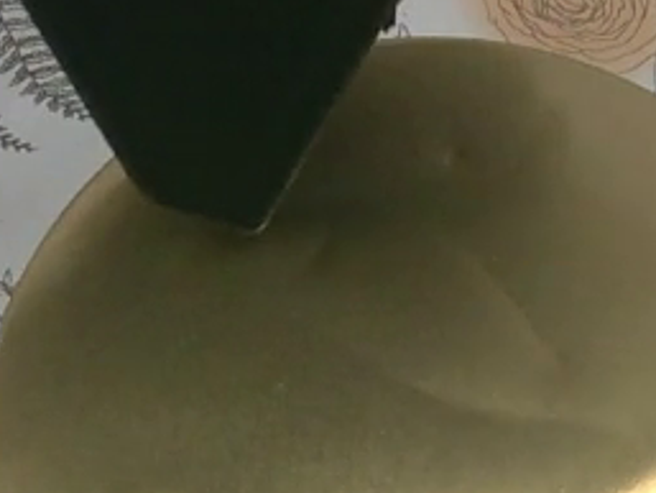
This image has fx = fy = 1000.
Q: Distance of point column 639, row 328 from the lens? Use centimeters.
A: 9 cm.
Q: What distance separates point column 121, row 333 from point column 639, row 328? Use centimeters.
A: 5 cm.
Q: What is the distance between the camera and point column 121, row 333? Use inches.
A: 4 in.
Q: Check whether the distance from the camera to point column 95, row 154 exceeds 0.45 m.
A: No.
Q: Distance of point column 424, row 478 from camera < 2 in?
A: No.
